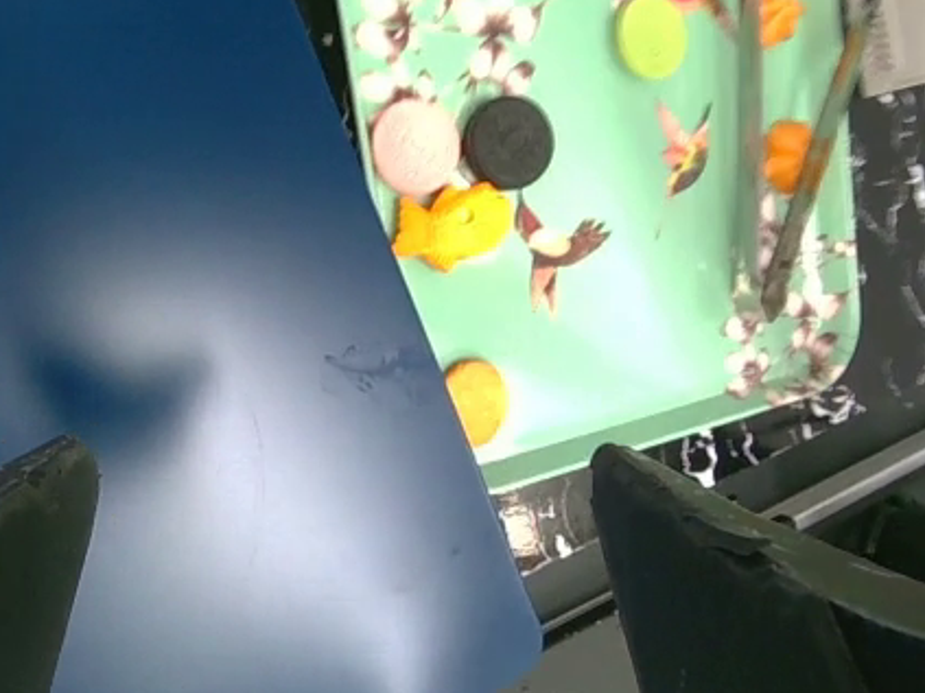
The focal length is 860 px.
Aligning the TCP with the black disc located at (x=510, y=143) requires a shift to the right.
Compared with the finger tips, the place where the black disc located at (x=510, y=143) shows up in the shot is higher.
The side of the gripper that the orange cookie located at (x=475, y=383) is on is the right.
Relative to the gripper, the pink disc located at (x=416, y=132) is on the right.
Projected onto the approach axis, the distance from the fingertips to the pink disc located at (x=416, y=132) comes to 0.254 m.
